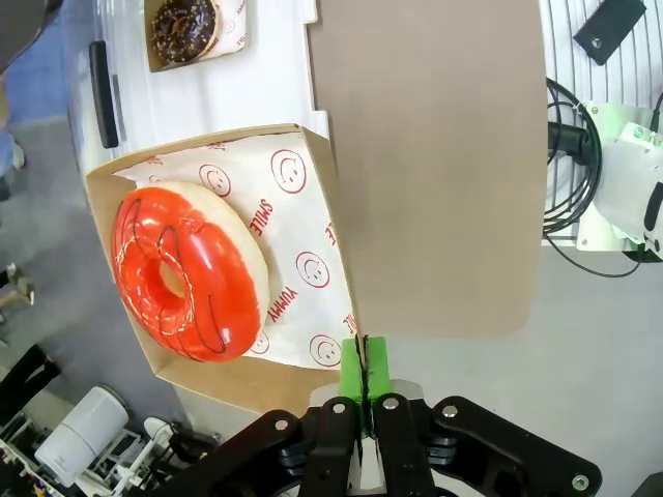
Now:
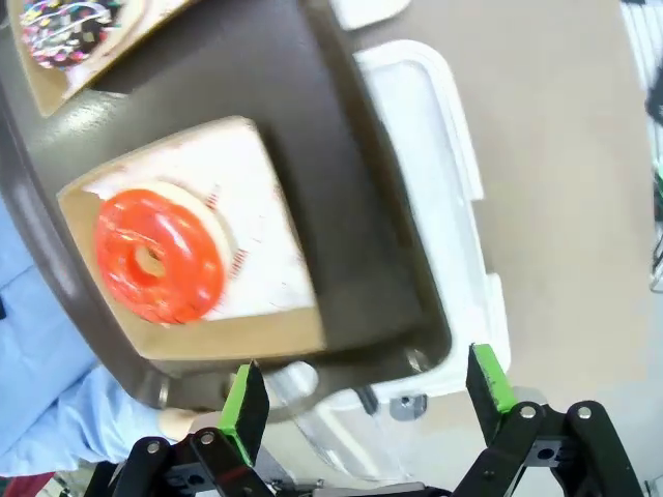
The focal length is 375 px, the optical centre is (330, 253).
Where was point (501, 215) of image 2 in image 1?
[344, 55]
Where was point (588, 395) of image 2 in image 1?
[451, 340]
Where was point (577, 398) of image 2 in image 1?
[435, 338]
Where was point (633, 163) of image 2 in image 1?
[514, 33]
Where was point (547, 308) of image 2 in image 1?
[392, 181]
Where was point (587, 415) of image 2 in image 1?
on the gripper
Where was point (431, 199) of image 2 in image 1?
[274, 26]
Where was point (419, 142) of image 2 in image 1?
out of view
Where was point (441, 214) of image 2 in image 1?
[281, 42]
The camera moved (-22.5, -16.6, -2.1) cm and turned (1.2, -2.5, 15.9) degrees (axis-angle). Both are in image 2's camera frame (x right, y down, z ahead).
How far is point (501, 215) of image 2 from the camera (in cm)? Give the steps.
In image 1: (344, 55)
Lens distortion: too large to triangulate
Depth by eye ~ 40.0 cm
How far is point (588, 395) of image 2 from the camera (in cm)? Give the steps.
In image 1: (451, 340)
Lens distortion: too large to triangulate
Depth by eye ~ 50.2 cm
